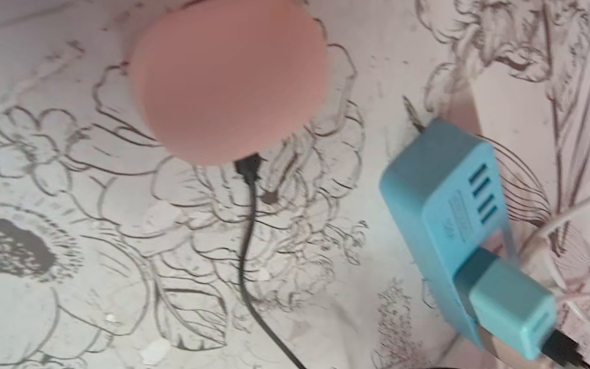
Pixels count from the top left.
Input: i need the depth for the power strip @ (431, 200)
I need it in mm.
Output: Approximately 190 millimeters
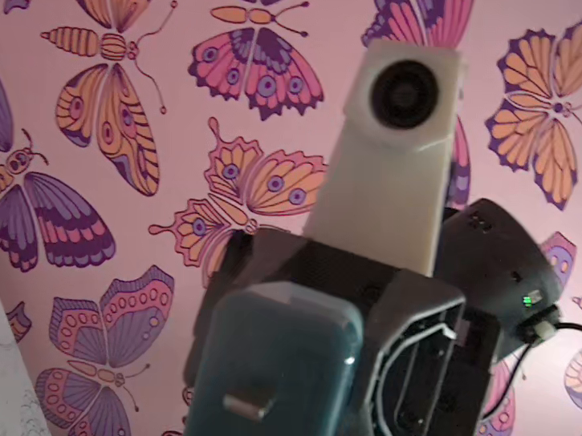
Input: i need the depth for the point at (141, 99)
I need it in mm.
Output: Approximately 658 millimeters
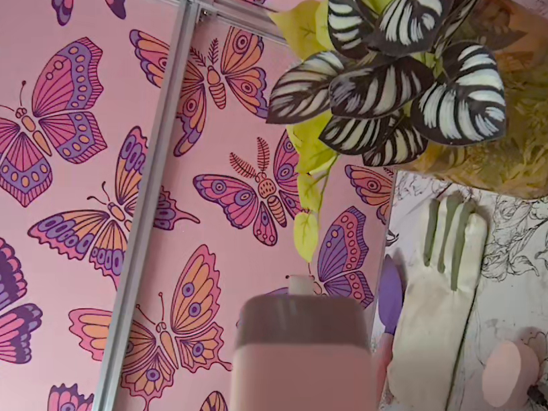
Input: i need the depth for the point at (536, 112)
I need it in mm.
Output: Approximately 374 millimeters
